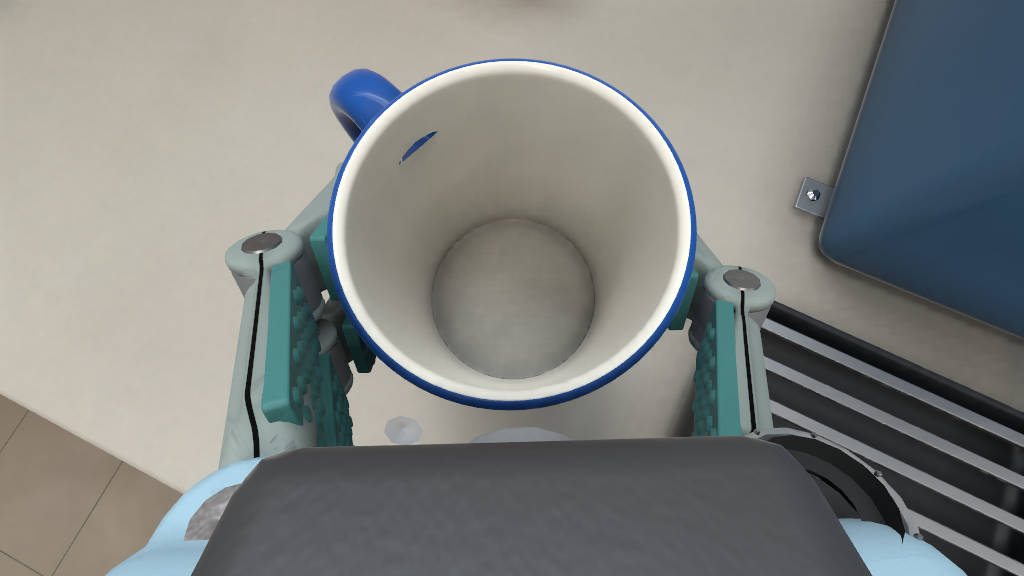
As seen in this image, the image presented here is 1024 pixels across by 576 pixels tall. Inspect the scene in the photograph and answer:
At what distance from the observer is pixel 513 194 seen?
16.1 cm

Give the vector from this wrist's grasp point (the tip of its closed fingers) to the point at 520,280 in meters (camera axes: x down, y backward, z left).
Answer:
(0.012, -0.047, -0.004)

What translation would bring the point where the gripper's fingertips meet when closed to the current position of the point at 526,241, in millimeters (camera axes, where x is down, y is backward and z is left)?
(-5, -50, -6)

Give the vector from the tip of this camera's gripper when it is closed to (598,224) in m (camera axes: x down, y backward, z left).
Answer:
(-0.007, -0.015, -0.030)

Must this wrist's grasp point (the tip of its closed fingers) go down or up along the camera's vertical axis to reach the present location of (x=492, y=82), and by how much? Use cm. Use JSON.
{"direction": "up", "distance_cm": 3.4}

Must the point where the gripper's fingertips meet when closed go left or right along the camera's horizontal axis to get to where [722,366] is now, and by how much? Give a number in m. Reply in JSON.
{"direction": "right", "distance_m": 0.038}

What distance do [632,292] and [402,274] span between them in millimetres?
71

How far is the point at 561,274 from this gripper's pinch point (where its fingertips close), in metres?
0.052

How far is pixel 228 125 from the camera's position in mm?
270

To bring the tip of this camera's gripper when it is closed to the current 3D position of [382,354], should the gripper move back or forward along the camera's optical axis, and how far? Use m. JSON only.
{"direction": "back", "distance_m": 0.047}

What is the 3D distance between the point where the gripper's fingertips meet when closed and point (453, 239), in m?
0.052

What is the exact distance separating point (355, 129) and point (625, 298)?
0.332ft

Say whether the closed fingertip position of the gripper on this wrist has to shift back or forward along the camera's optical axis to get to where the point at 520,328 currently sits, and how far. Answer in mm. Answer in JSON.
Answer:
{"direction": "forward", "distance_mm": 42}

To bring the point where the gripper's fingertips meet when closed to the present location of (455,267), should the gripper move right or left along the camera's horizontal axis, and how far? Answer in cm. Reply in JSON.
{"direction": "left", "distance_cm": 2.4}

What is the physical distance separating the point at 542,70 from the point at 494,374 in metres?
0.112

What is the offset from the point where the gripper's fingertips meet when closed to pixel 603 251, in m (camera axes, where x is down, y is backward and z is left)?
(0.002, -0.021, -0.033)

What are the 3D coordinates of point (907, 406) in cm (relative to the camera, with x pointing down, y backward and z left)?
(6.3, -22.5, -20.9)

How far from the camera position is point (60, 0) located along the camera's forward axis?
0.957ft

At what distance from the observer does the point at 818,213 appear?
9.82 inches

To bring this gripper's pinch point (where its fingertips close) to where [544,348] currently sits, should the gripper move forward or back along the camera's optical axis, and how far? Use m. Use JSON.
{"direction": "forward", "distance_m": 0.041}
